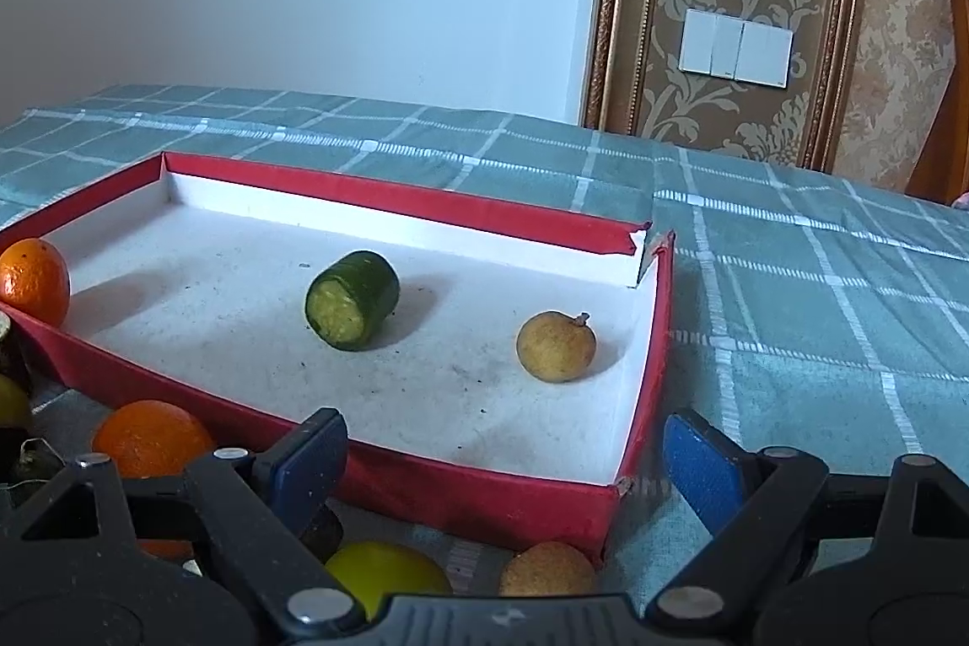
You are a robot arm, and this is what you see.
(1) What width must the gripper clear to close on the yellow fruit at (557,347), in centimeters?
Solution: 3.1 cm
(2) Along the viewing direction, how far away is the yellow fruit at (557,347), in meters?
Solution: 0.238 m
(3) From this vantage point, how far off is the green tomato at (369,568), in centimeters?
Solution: 13.2 cm
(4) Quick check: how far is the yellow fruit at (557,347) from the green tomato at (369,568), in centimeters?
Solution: 12.4 cm
